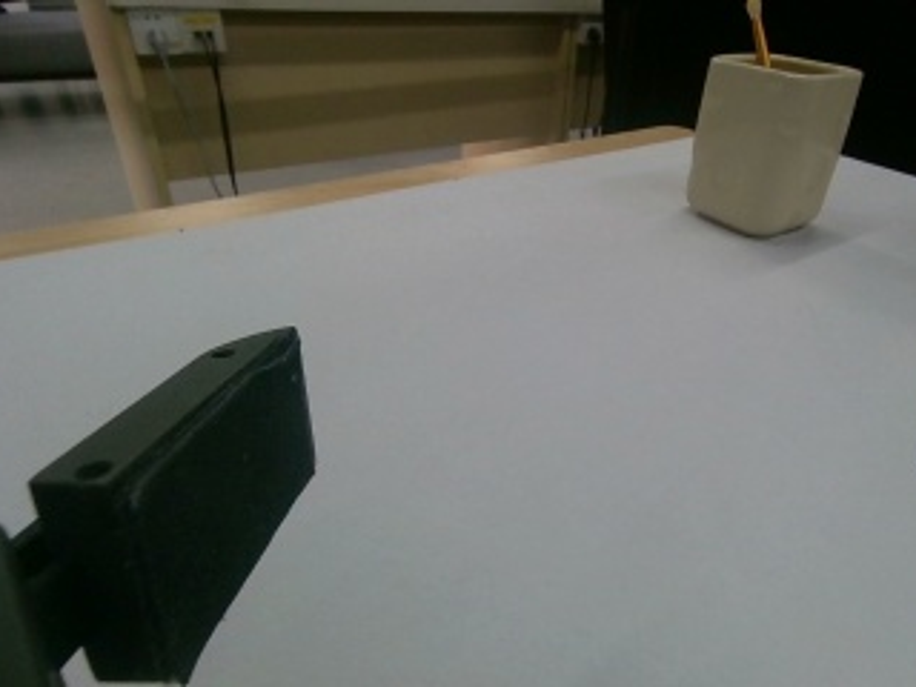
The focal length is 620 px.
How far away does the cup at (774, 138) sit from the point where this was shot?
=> 39.6cm
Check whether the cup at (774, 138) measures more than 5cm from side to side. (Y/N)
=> Y
